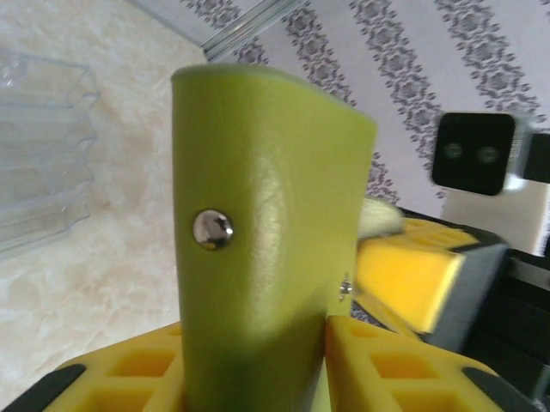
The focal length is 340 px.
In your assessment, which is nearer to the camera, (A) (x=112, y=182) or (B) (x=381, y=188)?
(A) (x=112, y=182)

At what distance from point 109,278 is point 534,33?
738mm

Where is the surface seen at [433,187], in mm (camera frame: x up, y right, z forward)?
(41, 312, 639)

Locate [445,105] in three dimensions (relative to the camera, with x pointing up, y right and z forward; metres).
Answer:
(0.193, 0.327, 0.623)

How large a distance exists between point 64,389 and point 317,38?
774 millimetres

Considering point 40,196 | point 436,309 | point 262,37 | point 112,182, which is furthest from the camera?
point 262,37

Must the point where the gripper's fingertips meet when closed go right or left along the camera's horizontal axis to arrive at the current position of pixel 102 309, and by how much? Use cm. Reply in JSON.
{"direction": "left", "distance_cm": 14.6}

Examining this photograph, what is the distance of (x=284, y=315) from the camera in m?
0.064

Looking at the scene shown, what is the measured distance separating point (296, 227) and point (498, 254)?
12.4cm

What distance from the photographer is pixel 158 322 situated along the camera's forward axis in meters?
0.339

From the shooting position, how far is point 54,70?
0.349 meters

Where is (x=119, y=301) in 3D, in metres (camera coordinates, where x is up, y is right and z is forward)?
(-0.086, -0.138, 0.310)

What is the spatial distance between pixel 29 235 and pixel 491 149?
0.318m

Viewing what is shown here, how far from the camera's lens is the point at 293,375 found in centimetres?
7.2

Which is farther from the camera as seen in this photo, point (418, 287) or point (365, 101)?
point (365, 101)

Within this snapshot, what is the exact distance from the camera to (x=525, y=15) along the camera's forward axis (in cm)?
56.6

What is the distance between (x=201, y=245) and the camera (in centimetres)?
5.5

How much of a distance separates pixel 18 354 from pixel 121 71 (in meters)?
0.359

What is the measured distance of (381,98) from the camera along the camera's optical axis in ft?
2.189

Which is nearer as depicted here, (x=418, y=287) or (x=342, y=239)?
(x=342, y=239)

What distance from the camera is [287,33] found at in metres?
0.735

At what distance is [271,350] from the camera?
62 mm

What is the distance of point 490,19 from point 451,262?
664 millimetres

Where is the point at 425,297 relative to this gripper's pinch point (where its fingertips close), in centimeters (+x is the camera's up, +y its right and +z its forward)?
(0.1, 5.7, 3.1)

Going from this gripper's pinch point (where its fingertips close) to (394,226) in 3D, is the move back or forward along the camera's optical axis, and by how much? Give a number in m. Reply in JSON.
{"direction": "forward", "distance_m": 0.050}

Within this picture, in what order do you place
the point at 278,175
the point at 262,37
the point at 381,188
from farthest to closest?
the point at 262,37 → the point at 381,188 → the point at 278,175

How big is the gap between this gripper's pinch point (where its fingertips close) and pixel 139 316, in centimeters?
27.0
